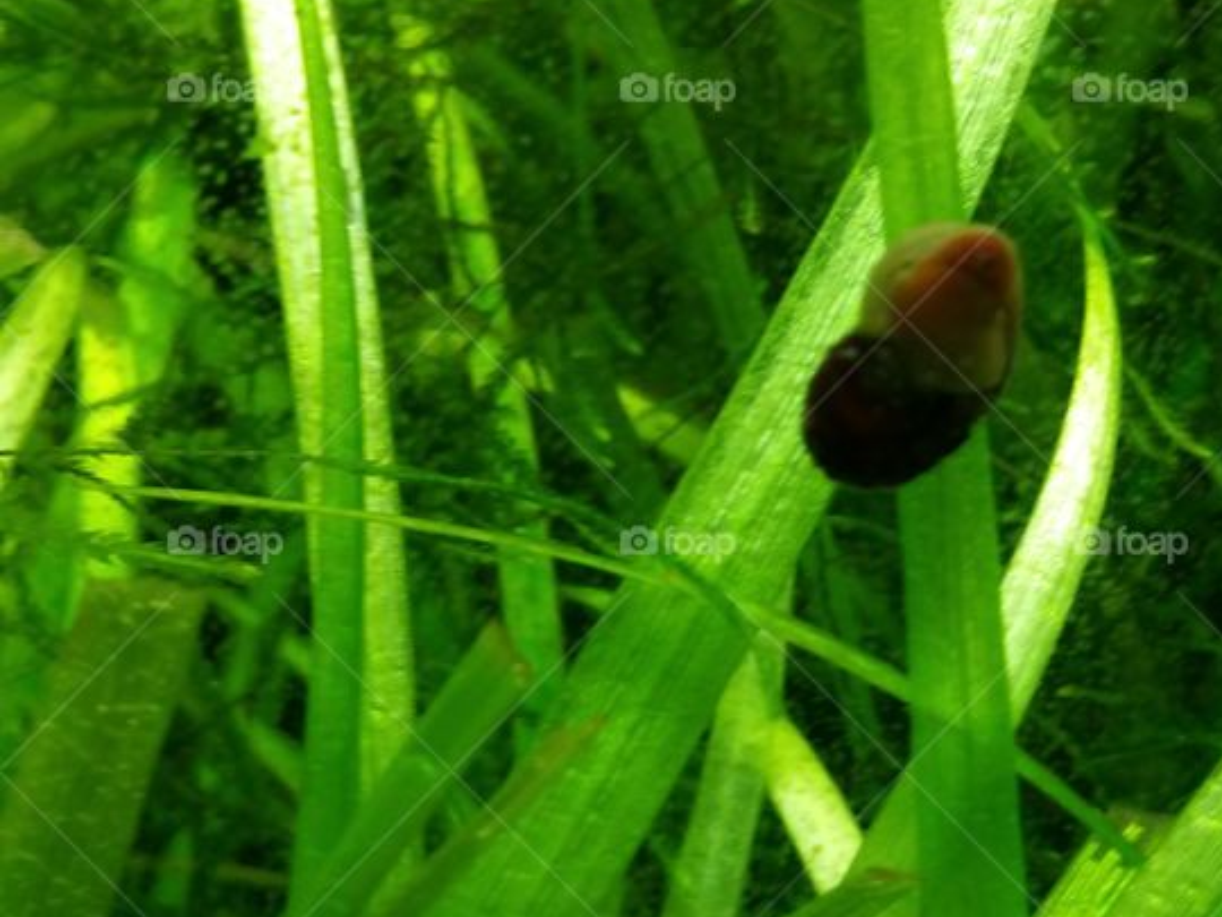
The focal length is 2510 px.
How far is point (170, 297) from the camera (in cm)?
18.5
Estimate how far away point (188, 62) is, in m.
0.187
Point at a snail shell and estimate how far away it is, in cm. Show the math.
Position in the image: (915, 356)
Opposite edges: (840, 481), (992, 229)
Span in pixels = √((992 − 840)² + (481 − 229)²) = 294 px
Actual span ≈ 1.7 cm
Depth = focal length × actual span ÷ span in pixels = 2510 × 1.7 ÷ 294 = 14.5 cm
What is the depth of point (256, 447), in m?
0.184
